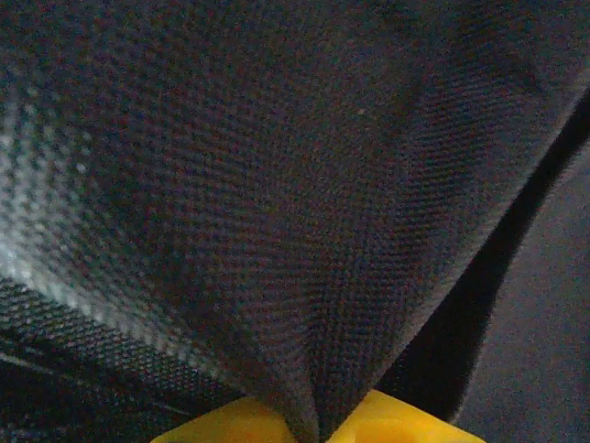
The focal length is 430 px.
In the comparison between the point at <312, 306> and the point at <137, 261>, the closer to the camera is the point at <137, 261>.
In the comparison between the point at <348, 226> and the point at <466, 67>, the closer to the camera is the point at <348, 226>.
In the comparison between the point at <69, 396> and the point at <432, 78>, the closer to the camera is the point at <69, 396>.
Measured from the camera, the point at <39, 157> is 4.5 centimeters away.
